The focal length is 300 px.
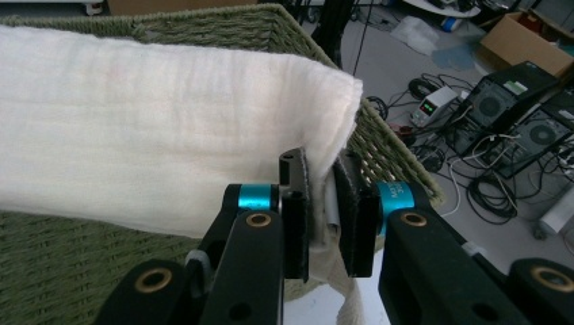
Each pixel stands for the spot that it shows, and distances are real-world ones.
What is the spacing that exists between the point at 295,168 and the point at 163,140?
0.072 m

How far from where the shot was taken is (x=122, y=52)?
0.458ft

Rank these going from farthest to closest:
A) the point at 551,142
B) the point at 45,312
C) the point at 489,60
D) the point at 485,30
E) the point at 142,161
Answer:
the point at 485,30 > the point at 489,60 > the point at 551,142 > the point at 45,312 > the point at 142,161

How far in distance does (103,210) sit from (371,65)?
1876 millimetres

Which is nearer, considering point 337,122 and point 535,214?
point 337,122

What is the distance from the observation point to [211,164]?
138 mm

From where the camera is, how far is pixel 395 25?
2.190 meters

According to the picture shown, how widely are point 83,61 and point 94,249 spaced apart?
0.552 ft

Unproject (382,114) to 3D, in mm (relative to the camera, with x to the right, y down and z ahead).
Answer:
(487, -242, 1497)

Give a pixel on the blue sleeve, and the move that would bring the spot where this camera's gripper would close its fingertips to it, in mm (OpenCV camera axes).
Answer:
(394, 198), offset (19, 3, -35)

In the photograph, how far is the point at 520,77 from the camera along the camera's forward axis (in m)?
1.245

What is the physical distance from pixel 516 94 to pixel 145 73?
143.1cm

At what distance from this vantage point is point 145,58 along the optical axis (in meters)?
0.137

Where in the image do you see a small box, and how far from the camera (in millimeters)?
(433, 106), 1376 millimeters

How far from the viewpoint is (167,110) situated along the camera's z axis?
0.430 ft

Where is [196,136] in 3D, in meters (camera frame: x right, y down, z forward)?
(-0.040, -0.012, 0.133)

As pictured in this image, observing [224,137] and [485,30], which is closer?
[224,137]

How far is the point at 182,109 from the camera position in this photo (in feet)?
0.431

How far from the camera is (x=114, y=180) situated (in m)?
0.132
